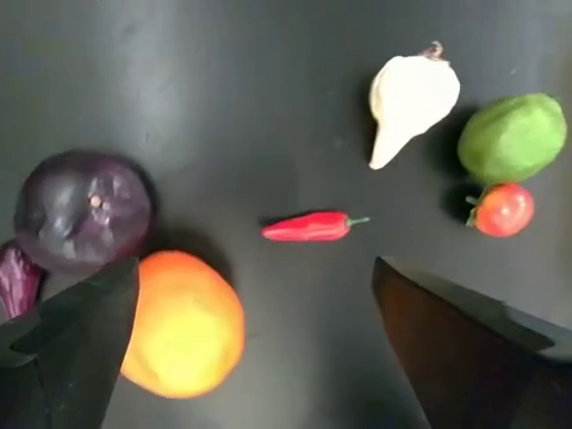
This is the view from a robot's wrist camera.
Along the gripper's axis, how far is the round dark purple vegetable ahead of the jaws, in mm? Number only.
79
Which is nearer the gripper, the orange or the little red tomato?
orange
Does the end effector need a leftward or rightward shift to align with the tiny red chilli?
right
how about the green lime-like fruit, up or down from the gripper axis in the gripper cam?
up
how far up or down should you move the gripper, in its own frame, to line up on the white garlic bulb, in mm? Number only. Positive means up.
+39
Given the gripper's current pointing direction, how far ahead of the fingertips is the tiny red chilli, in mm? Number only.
116
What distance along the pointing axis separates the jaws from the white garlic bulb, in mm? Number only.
115
